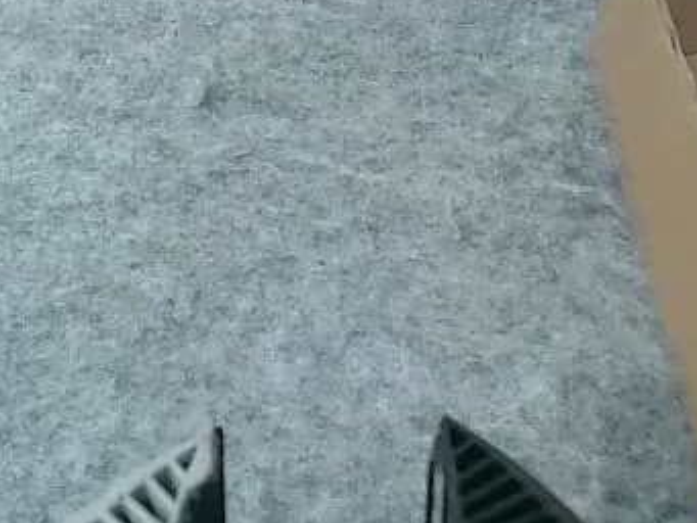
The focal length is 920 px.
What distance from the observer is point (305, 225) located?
0.828 ft

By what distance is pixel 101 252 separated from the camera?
247 millimetres

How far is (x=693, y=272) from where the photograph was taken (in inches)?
8.40

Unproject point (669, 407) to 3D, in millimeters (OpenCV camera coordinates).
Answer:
(76, 35, 221)

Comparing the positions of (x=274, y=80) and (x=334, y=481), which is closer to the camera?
(x=334, y=481)

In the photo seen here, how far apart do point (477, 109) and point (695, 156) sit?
3.16 inches

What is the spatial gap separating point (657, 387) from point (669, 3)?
113 mm

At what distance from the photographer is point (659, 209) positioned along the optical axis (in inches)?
9.20

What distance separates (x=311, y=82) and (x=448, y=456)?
18.0 cm

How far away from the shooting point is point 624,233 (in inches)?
9.88

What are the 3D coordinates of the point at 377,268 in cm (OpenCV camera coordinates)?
(0.8, 0.2, 24.4)

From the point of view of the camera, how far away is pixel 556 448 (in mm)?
215

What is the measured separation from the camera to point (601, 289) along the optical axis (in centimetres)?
24.1

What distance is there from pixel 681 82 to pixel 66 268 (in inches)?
6.30

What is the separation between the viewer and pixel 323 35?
0.296 m

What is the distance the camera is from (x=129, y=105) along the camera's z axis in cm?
27.9

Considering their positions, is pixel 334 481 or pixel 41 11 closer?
pixel 334 481

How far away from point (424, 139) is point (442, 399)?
0.275ft

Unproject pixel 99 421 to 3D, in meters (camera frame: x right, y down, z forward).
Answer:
(-0.060, 0.039, 0.219)

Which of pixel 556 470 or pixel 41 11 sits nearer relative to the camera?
pixel 556 470

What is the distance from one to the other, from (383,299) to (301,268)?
24 millimetres
